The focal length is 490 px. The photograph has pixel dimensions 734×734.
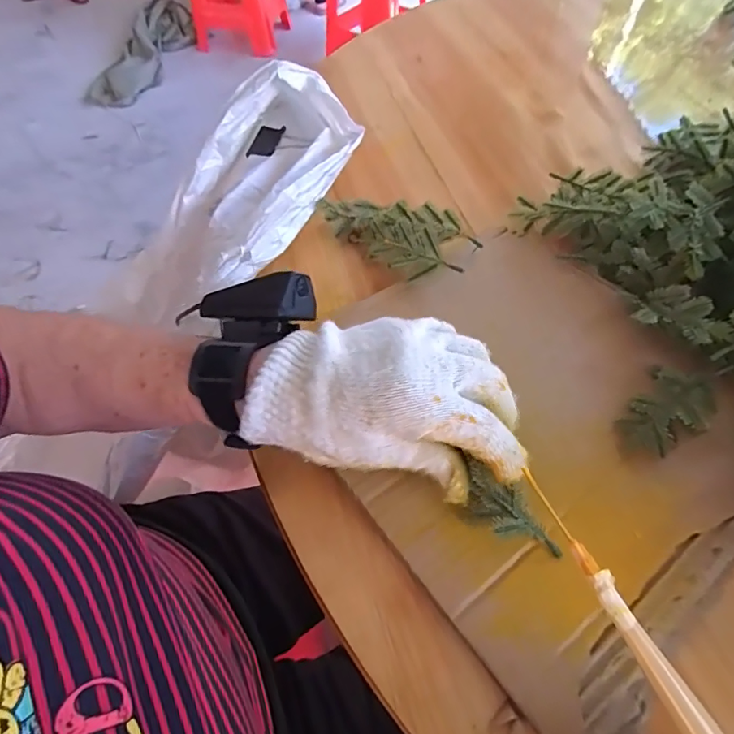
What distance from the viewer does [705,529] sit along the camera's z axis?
0.888 ft

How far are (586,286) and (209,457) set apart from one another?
0.482 meters

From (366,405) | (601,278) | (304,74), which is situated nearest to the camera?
(366,405)

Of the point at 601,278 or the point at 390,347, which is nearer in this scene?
the point at 390,347

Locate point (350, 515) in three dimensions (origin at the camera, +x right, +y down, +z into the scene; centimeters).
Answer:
(-1.0, 8.8, 28.7)

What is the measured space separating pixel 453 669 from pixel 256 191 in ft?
1.308

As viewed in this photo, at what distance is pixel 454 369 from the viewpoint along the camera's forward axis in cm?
24.5

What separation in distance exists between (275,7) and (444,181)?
228.9cm

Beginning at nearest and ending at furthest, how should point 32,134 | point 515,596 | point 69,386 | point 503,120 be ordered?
1. point 515,596
2. point 69,386
3. point 503,120
4. point 32,134

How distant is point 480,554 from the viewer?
265 millimetres

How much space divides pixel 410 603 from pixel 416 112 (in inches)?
19.90

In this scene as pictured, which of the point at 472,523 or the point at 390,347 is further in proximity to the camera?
the point at 472,523

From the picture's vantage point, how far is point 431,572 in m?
0.262

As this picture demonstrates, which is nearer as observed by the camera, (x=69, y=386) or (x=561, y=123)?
(x=69, y=386)

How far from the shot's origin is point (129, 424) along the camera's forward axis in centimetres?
31.4

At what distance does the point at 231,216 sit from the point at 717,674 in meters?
0.460

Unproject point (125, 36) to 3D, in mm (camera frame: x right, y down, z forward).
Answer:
(-1044, -1430, 2128)

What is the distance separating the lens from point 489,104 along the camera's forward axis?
0.529 m

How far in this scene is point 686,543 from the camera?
0.875 feet

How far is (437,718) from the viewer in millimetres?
230

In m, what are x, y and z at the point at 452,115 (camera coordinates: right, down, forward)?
(0.096, -0.282, 0.546)

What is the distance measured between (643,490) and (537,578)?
89mm

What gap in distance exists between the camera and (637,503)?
0.928ft
